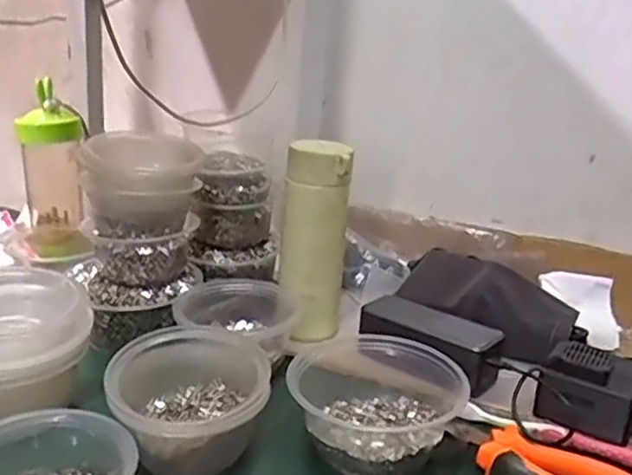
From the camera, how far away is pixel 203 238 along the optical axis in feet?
2.386

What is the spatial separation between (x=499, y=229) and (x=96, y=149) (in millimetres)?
448

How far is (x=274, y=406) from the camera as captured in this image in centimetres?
50.4

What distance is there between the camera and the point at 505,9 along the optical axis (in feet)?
2.140

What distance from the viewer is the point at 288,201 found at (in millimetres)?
634

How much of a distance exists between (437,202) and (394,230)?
7.7 centimetres

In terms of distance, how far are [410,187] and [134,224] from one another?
1.258ft

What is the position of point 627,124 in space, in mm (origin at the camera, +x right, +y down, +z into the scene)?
(303, -110, 651)

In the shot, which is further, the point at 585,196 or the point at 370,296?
the point at 370,296

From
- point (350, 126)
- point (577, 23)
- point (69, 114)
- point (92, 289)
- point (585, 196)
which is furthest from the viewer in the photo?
point (350, 126)

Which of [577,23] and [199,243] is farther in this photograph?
[199,243]

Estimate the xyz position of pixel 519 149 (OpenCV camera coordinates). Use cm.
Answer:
(20.7, -8.9, 67.7)

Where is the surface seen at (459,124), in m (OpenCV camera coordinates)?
(0.157, -0.123, 0.730)

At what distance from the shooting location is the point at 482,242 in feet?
2.531

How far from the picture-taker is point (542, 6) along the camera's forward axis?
55.8 cm

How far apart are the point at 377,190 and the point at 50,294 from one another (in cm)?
47.7

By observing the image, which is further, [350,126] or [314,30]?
[350,126]

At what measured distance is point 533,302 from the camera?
657mm

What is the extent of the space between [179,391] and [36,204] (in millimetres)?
417

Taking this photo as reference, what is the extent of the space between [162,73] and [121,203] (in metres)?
0.354

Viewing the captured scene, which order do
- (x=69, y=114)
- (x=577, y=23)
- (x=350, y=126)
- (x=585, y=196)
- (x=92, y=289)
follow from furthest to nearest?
(x=350, y=126), (x=69, y=114), (x=585, y=196), (x=92, y=289), (x=577, y=23)

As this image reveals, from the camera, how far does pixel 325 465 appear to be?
504mm

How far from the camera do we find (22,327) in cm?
53.1
